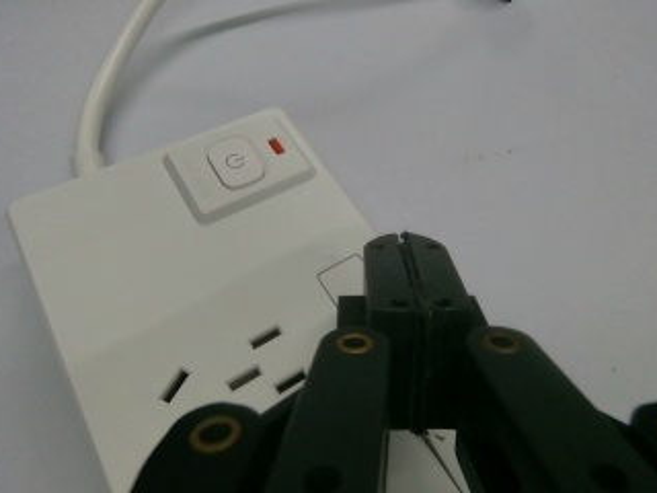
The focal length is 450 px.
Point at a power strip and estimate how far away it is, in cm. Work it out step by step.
Position in the image: (189, 249)
Opposite edges: (60, 349), (371, 233)
Apparent size = sqrt((371 - 60)^2 + (349 - 233)^2) = 332 px
Physical size: about 8.4 cm
Depth = focal length * physical size / apparent size = 450 * 8.4 / 332 = 11.4 cm
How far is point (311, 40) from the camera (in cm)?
20.7
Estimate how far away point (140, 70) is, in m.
0.185
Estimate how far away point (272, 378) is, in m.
0.106
